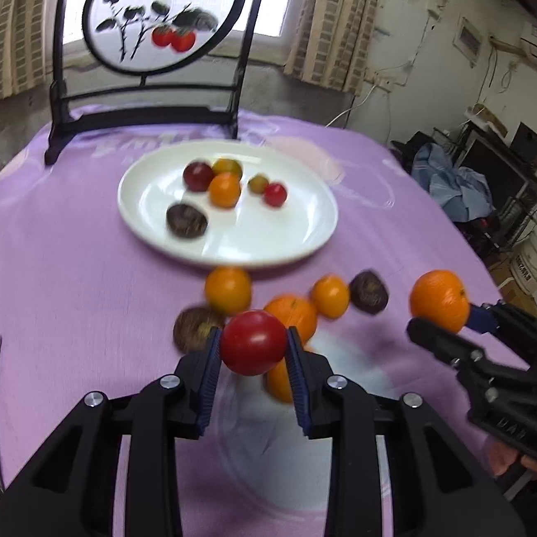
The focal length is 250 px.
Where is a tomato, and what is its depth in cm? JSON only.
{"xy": [255, 340], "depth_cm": 10.3}
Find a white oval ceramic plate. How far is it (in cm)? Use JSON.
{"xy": [255, 236], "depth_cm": 27.0}
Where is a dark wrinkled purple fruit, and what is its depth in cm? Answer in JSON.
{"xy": [369, 295], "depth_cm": 23.1}
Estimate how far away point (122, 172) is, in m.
0.309
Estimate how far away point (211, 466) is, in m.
0.132
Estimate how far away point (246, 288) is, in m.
0.197
